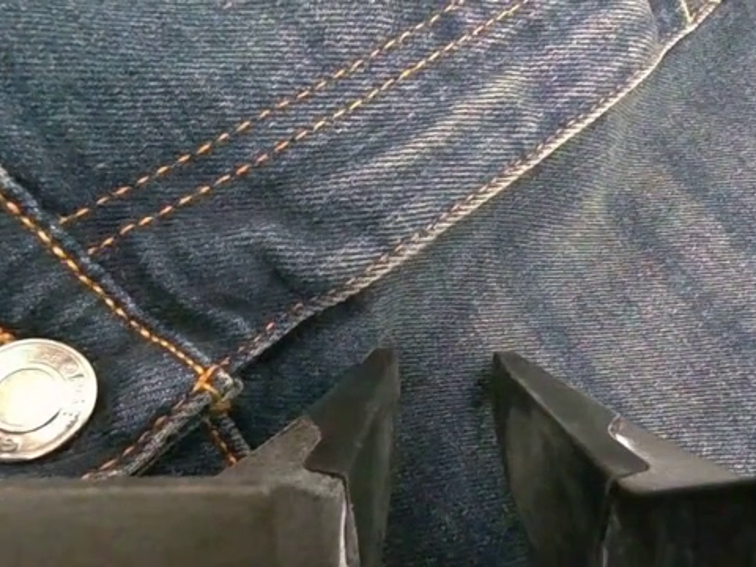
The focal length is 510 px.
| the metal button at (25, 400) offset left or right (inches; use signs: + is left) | 2.9 |
